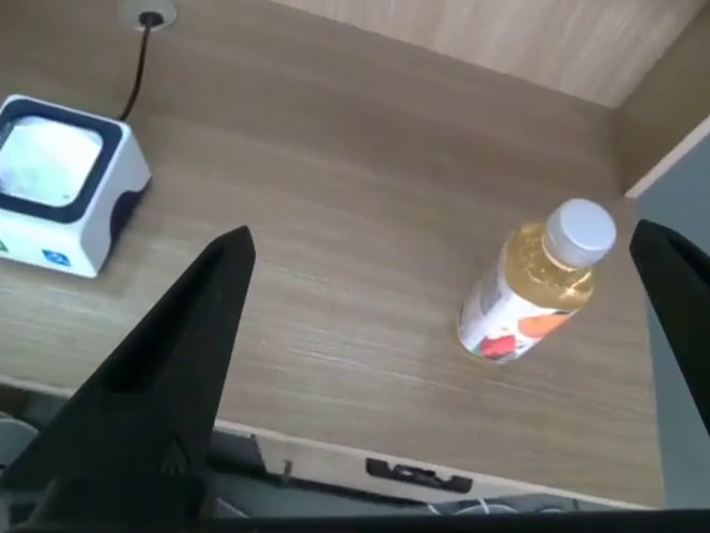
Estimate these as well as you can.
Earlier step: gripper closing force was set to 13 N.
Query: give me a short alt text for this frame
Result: A gripper's black fingers over a wooden surface with a white-capped bottle on the right and a white device with a dark-framed window on the left.
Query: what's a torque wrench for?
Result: It tightens a bolt or nut to a specific torque so it's neither too loose nor too tight.
Query: How much is the width of the drink bottle at (537, 289)?
Result: 6.5 cm
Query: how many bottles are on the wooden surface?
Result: There is one bottle on the wooden surface.
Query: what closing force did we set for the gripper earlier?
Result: The gripper closing force was set to 13 N.
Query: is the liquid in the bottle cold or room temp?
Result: I can't tell the liquid's temperature from a photo.
